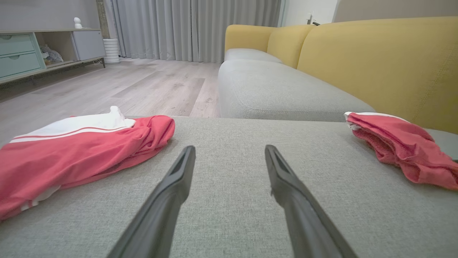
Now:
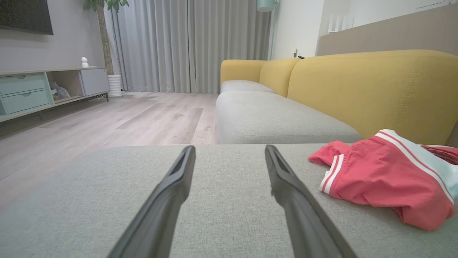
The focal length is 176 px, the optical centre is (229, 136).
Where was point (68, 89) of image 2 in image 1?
[61, 53]
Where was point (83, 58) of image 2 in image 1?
[75, 19]
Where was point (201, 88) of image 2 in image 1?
[204, 57]
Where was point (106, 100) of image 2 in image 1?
[102, 66]
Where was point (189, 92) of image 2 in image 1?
[191, 61]
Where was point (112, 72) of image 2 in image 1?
[108, 35]
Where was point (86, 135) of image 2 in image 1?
[79, 103]
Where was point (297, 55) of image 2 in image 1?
[312, 21]
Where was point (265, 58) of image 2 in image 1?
[275, 24]
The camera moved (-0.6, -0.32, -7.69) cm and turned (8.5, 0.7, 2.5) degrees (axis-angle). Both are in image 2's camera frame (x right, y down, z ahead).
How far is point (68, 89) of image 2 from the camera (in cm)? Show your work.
Same point in image 1: (61, 53)
Lens distortion: too large to triangulate
Depth by eye ≈ 205.7 cm
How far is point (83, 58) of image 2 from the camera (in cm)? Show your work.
Same point in image 1: (75, 19)
Lens distortion: too large to triangulate
Depth by eye ≈ 226.9 cm
